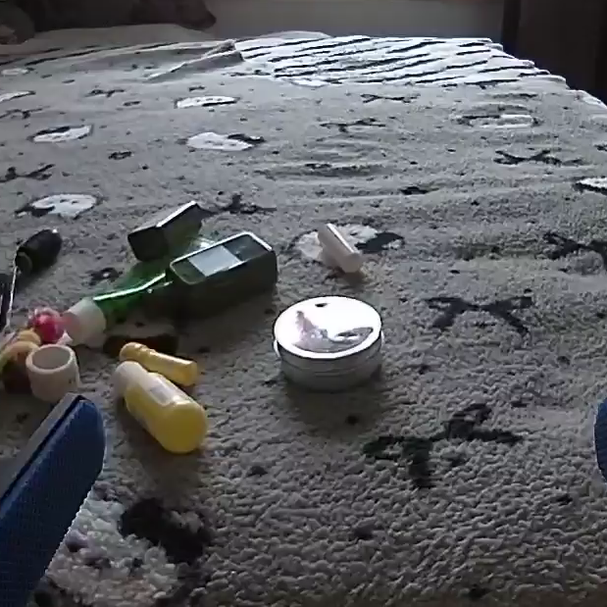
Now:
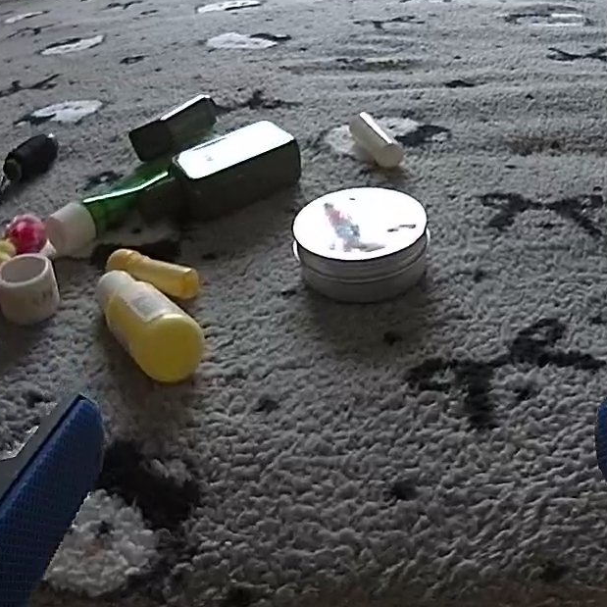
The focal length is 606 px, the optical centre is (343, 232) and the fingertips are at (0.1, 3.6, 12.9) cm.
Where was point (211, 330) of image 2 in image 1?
[210, 412]
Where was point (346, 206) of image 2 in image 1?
[316, 313]
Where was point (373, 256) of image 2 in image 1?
[337, 356]
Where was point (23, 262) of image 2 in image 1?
[50, 351]
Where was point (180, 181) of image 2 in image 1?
[177, 286]
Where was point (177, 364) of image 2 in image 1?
[188, 440]
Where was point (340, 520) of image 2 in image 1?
[317, 554]
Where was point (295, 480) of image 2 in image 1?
[282, 526]
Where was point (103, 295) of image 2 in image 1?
[120, 382]
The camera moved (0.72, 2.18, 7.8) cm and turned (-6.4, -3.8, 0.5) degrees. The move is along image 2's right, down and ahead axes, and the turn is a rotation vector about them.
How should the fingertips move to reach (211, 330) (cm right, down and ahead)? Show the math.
In image 1: (210, 412)
Lens distortion: too large to triangulate
Depth ≈ 28.4 cm
Right of the camera ≈ -6.4 cm
Down from the camera ≈ 4.7 cm
From the fingertips = (right, down, depth) − fingertips = (-6.4, 4.7, 28.4) − (0.1, 3.6, 12.9) = (-6.5, 1.1, 15.5) cm
Would closing now pinch that exact spot? no
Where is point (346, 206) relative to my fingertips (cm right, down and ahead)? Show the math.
In image 1: (316, 313)
Lens distortion: small
With the camera's turn undone = (316, 313) rotated by (6.4, 3.8, -0.5) degrees = (357, 245)
Shift in y = 245 − 206 = 39 px
Pixels from centre = 245 − 232 = 13 px
Depth = (focal length × move down − pixels from centre × move ahead) / shift = (606 × 2.18 − 13 × 7.8) / 39 = (1321.08 − 101.4) / 39 = 1219.68 / 39 = 31.3 cm
Right of the camera = (x − centre x) × depth / focal length = (346 − 343) × 31.3 / 606 = 0.2 cm
Down from the camera = (y − centre y) × depth / focal length = (206 − 232) × 31.3 / 606 = -1.3 cm
From the fingertips = (right, down, depth) − fingertips = (0.2, -1.3, 31.3) − (0.1, 3.6, 12.9) = (0.1, -4.9, 18.4) cm
Would closing now pinch that exact spot? no
